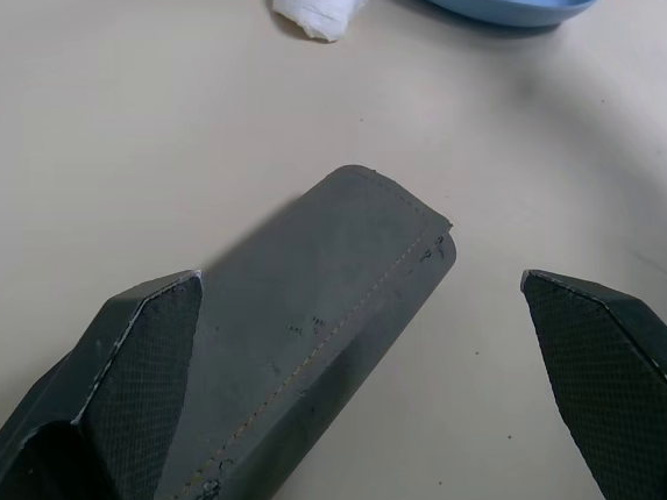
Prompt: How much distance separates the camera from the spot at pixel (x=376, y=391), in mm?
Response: Looks like 140 millimetres.

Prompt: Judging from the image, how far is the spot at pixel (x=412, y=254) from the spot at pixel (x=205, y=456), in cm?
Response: Best guess: 7.8 centimetres.

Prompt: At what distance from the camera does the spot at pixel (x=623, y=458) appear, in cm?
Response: Estimated at 6.9 centimetres.

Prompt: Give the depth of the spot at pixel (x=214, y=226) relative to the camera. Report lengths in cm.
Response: Approximately 16.8 centimetres.

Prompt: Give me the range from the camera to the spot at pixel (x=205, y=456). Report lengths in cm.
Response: Looks like 9.1 centimetres.

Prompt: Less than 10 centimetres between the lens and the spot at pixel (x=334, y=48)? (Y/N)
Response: N

